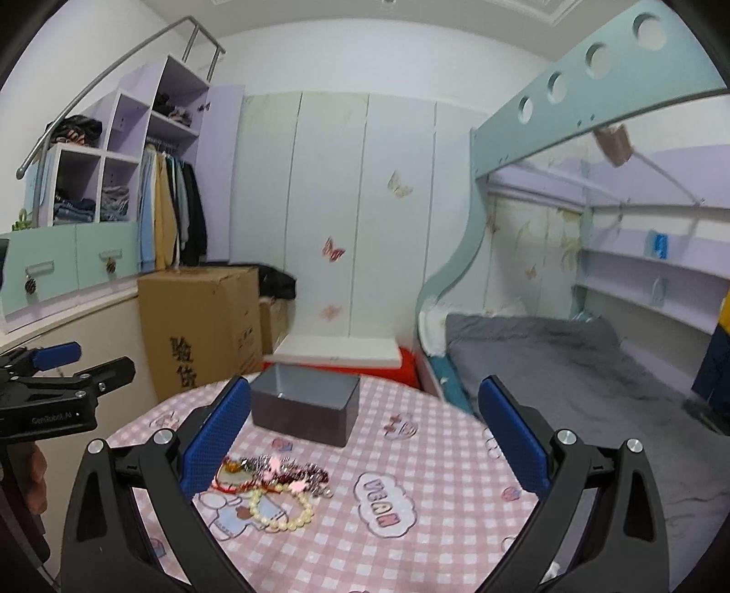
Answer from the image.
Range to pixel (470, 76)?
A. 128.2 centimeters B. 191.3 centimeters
A

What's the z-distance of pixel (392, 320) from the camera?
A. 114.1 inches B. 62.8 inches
B

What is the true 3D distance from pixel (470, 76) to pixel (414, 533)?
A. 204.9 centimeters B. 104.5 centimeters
A

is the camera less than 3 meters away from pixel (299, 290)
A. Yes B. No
A

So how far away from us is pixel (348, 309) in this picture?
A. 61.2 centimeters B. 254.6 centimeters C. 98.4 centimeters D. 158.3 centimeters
D

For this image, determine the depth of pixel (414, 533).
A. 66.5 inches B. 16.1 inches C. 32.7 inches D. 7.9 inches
D

